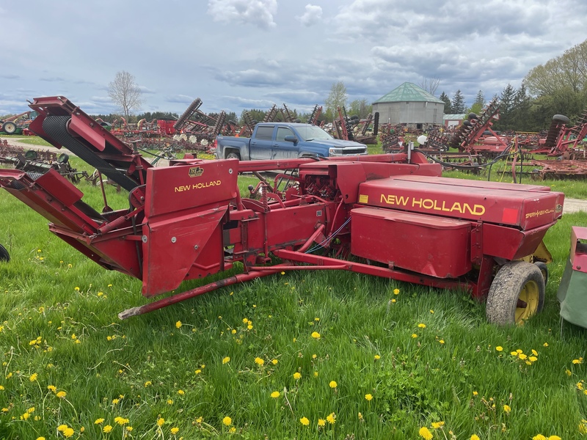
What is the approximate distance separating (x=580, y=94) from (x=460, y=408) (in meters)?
51.9

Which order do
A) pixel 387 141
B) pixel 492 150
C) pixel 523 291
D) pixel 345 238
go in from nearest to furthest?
pixel 523 291
pixel 345 238
pixel 492 150
pixel 387 141

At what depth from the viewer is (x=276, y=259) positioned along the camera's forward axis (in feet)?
17.3

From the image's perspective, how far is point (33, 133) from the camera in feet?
10.8

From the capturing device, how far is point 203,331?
12.0ft

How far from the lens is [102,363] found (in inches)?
128

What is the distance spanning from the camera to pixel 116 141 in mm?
3447

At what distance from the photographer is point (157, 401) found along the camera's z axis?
282 centimetres

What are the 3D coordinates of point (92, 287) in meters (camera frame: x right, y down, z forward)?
(-2.26, 0.75, 4.85)

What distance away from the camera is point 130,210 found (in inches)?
135

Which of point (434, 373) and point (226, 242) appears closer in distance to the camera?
point (434, 373)

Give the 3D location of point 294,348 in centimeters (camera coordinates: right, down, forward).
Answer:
(1, 96, 323)

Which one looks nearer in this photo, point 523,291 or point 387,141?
point 523,291

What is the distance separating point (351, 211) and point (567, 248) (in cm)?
342

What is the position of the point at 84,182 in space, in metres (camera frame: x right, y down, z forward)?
(-6.03, -1.09, 12.50)

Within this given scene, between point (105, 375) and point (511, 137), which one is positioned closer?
point (105, 375)

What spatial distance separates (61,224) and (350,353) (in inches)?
93.3

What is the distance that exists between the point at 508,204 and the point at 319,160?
96.6 inches

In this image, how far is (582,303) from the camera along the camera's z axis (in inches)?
125

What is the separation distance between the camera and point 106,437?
94.3 inches

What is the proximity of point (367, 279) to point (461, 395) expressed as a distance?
1892mm

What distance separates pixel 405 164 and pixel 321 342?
9.85ft

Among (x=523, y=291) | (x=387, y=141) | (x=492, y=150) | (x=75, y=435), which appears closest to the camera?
(x=75, y=435)
